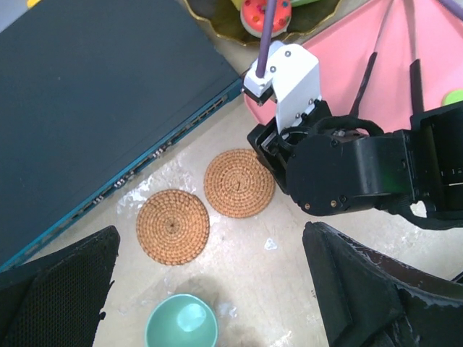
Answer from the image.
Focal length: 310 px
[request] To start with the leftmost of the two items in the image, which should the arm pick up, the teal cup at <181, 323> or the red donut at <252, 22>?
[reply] the teal cup
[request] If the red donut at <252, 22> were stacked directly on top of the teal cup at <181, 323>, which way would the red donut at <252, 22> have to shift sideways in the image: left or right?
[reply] left
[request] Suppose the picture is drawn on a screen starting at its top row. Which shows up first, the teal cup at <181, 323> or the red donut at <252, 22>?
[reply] the red donut
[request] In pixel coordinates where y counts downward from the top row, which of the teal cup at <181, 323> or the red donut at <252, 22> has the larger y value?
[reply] the teal cup
